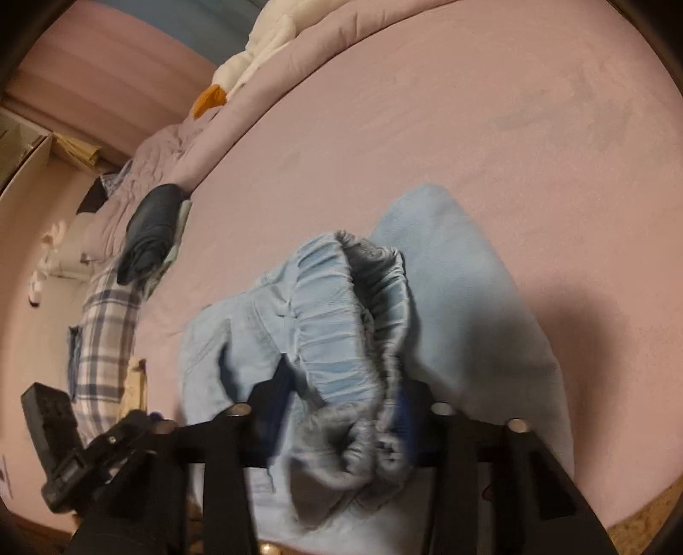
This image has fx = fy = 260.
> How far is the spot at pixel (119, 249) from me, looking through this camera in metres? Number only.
0.705
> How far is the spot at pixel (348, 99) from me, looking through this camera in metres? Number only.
0.266
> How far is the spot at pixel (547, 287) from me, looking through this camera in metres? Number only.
0.097
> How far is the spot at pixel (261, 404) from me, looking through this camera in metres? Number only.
0.082
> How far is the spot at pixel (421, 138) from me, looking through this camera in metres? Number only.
0.174
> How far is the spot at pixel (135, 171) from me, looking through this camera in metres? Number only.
0.857
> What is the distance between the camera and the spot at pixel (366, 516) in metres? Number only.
0.098
